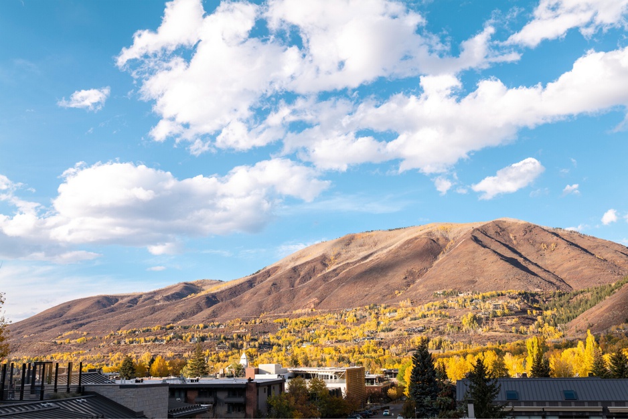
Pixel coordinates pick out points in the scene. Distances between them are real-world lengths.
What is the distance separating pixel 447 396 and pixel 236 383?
4129 centimetres

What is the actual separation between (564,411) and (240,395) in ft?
144

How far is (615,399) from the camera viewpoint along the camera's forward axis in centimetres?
5719

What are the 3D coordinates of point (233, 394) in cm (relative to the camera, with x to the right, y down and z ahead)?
(-1208, 2795, 7631)

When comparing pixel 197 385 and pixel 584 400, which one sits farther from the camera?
pixel 197 385

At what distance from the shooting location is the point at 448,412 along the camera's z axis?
124ft

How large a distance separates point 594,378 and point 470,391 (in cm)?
2997

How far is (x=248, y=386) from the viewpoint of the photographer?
76.0 metres

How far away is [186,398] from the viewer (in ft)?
249

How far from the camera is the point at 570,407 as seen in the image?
5850 centimetres

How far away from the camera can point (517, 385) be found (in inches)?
2473

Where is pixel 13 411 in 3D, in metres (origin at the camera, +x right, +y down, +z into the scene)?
(-16.65, 11.19, 28.03)

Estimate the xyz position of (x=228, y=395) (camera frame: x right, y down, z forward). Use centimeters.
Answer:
(-1288, 2802, 7625)

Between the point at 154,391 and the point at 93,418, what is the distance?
27.2 feet

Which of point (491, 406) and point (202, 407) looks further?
point (202, 407)

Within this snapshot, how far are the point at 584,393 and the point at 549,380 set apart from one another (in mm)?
4310

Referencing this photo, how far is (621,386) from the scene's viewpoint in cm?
5844

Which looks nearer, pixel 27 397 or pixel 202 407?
pixel 27 397

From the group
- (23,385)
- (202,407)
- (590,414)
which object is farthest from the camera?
(590,414)

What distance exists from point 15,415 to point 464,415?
29.8m

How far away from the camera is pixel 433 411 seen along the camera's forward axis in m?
68.8

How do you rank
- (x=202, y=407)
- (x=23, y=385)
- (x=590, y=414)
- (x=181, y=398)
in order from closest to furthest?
1. (x=23, y=385)
2. (x=202, y=407)
3. (x=590, y=414)
4. (x=181, y=398)

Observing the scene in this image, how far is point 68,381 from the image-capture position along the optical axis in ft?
125
